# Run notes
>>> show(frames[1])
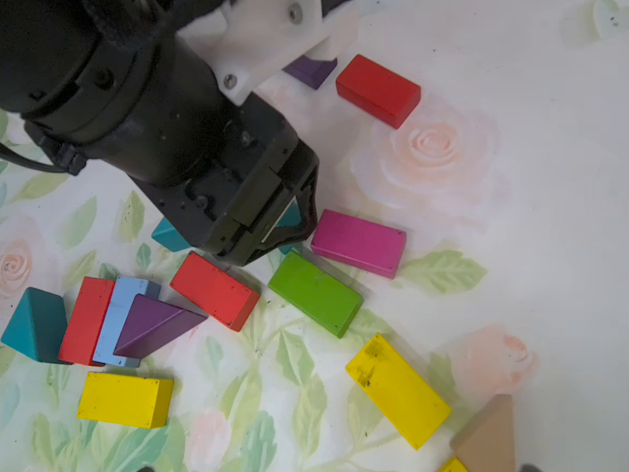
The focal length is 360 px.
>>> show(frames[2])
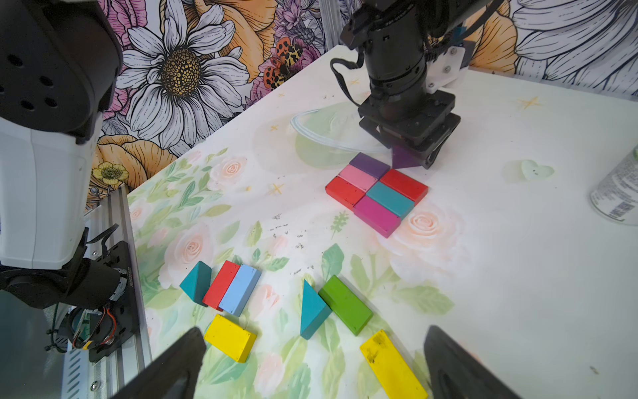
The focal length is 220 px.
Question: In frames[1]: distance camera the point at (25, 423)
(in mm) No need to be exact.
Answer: 270 millimetres

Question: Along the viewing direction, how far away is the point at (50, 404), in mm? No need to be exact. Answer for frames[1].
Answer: 269 millimetres

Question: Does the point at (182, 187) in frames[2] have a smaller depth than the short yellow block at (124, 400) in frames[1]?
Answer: Nope

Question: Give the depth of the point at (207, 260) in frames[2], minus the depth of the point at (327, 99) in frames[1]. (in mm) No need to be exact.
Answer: 59 millimetres

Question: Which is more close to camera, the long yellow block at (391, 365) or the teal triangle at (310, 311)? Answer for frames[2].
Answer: The long yellow block

